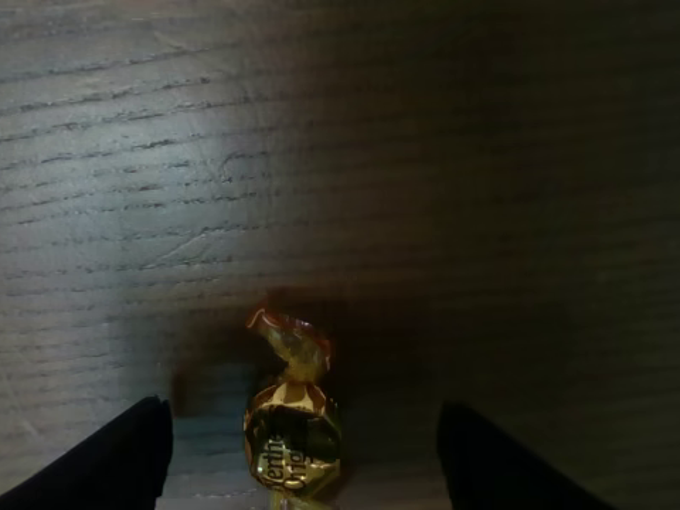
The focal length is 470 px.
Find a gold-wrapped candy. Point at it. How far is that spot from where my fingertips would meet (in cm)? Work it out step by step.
Where the fingertips would meet: at (312, 402), depth ≈ 9.9 cm
Gold-wrapped candy: at (292, 431), depth ≈ 8.9 cm
Ahead = object depth - fingertip depth = 8.9 - 9.9 = -1.0 cm
Right of the fingertips ≈ -0.4 cm
Down from the fingertips ≈ 0.3 cm
Distance = √(ahead² + right² + down²) = √((-1.0)² + (-0.4)² + 0.3²) = 1.1 cm
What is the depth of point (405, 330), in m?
0.103
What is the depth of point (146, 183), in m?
0.093
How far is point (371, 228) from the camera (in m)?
0.097
